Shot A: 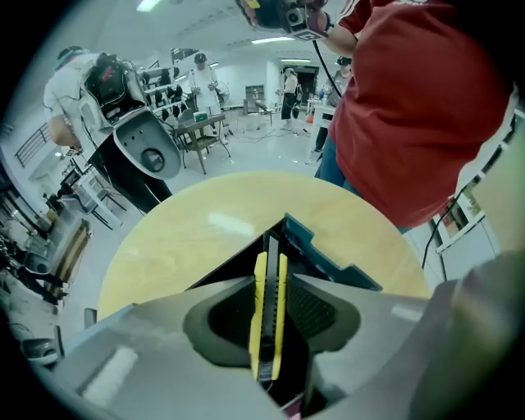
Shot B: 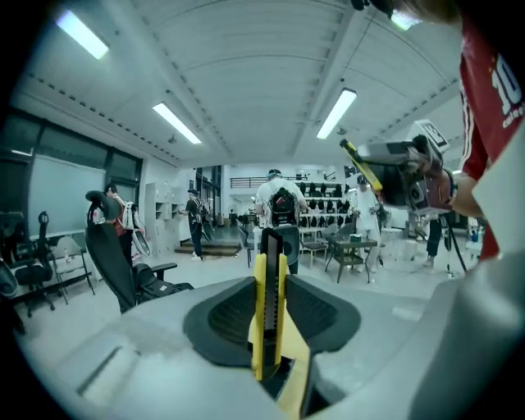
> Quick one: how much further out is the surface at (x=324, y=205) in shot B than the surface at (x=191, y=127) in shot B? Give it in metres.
0.92 m
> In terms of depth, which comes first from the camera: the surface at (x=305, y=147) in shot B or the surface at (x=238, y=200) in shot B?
the surface at (x=305, y=147) in shot B
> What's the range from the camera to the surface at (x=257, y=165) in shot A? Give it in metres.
1.66 m
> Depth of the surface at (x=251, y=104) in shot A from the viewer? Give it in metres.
3.64 m
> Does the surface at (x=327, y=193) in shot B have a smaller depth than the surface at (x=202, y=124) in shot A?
no
